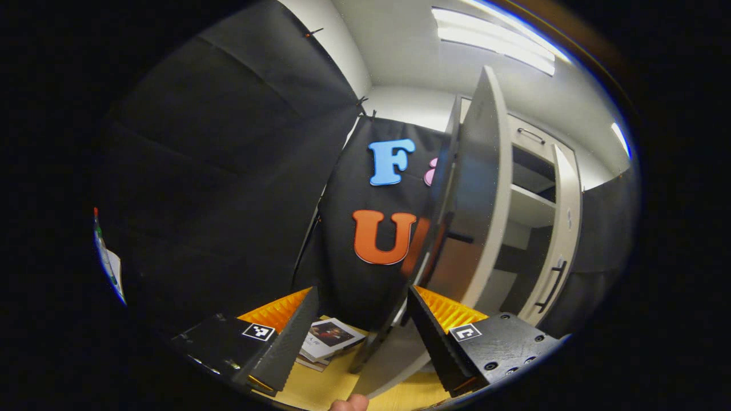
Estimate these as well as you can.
Work out how far the surface at (453, 323) is from the camera's viewpoint.
[a] 130 mm
[b] 79 mm
[c] 214 mm
[d] 352 mm
[b] 79 mm
camera-to-surface at (343, 189) minus camera-to-surface at (266, 110)?
[a] 3723 mm
[b] 942 mm
[c] 1873 mm
[d] 474 mm
[d] 474 mm
How much distance lies between the surface at (284, 174) and the surface at (343, 189), point to point?
[a] 622 mm
[b] 210 mm
[c] 361 mm
[d] 1070 mm
[c] 361 mm
Quick one: the surface at (284, 174) or the surface at (465, 290), which is farther out from the camera?
[a] the surface at (465, 290)
[b] the surface at (284, 174)
[b] the surface at (284, 174)
